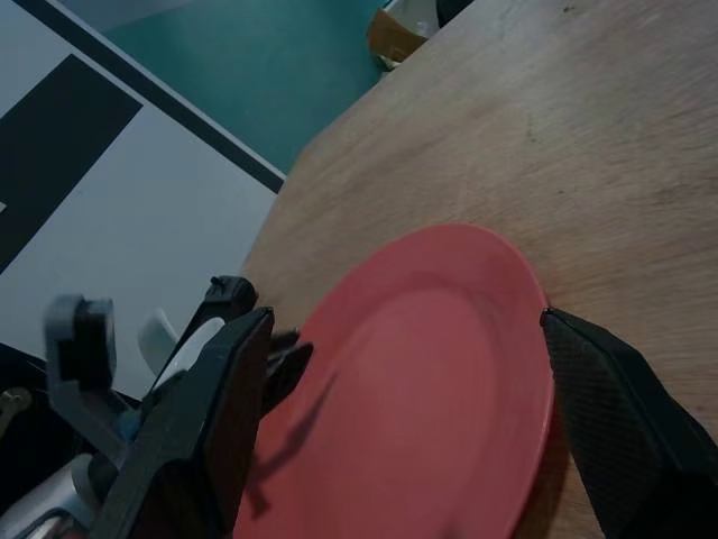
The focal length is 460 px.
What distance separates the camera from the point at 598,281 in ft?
0.54

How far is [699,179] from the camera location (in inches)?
6.13

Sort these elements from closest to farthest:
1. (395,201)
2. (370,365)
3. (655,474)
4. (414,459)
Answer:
(655,474)
(414,459)
(370,365)
(395,201)

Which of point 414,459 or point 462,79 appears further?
point 462,79

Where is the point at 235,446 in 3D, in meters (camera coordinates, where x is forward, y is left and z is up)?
(0.078, 0.022, -0.032)

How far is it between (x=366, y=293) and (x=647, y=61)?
0.602 feet

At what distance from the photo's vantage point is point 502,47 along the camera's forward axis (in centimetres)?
35.0

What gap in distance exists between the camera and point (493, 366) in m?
0.18

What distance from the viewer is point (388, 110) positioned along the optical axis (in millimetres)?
490

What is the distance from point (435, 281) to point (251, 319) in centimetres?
15.0

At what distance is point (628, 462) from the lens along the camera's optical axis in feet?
0.23

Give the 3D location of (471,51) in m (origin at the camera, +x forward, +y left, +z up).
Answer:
(0.396, -0.097, 0.184)

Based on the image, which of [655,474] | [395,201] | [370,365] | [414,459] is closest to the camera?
[655,474]

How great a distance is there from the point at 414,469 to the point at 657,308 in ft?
0.35

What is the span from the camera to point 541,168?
0.23 m

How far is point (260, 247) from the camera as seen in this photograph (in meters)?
0.60

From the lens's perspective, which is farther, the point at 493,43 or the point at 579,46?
the point at 493,43

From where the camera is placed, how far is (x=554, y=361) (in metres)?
0.10

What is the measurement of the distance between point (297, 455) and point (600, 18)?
30.2 centimetres

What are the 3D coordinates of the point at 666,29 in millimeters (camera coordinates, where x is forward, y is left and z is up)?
(215, -144, 109)

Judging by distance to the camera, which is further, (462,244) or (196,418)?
(462,244)

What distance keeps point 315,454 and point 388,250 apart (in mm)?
121

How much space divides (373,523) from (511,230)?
14.4 centimetres
